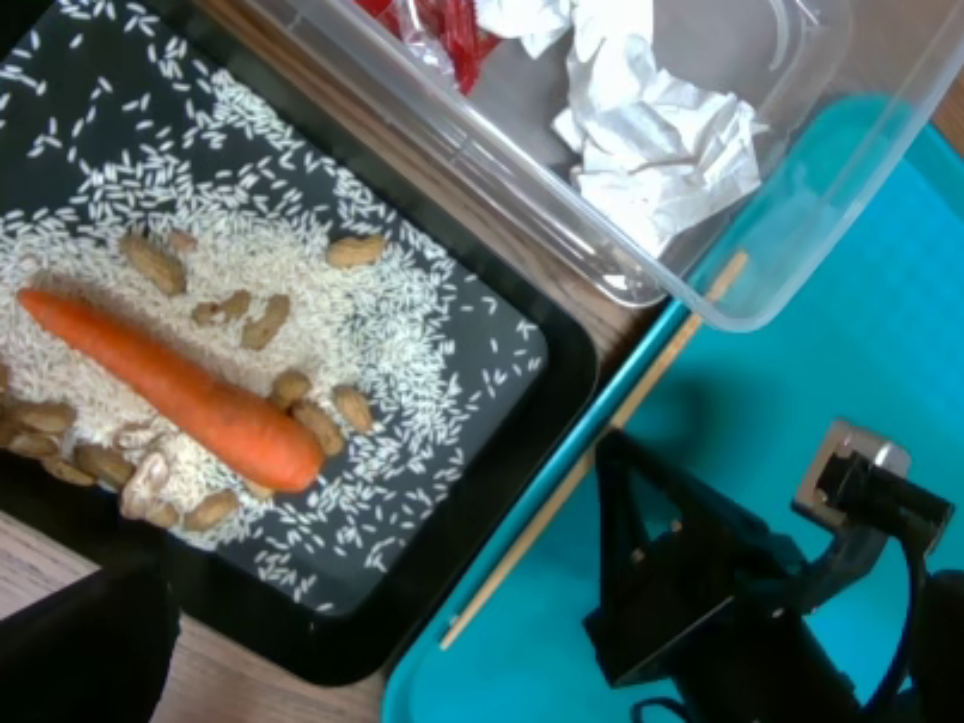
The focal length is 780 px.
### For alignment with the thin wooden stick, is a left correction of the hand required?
nope

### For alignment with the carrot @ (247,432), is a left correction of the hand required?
yep

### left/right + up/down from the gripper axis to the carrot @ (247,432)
You'd move 12 centimeters to the left and 10 centimeters down.

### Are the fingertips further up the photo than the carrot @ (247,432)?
Nope.

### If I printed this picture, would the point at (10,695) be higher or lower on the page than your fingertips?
In the picture, the point at (10,695) appears lower than the fingertips.

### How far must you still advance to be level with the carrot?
About 19 centimeters, forward only.

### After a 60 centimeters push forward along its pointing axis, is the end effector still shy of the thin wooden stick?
nope

